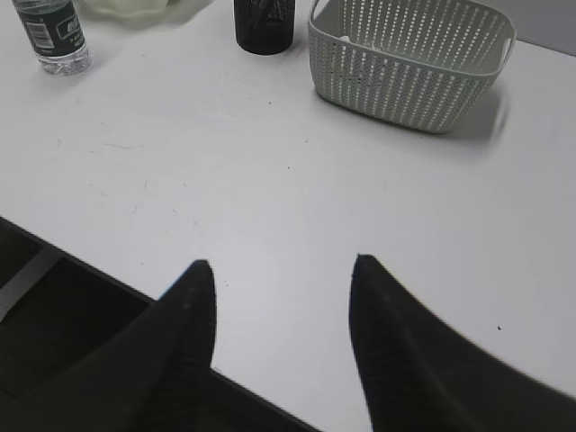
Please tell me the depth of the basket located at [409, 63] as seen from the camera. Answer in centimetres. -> 42.3
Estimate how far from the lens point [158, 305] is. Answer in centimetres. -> 9.1
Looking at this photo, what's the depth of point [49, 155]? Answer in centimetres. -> 45.0
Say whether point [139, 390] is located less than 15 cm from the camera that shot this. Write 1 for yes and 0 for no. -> 1
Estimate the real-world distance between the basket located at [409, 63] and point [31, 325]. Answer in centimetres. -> 109.4
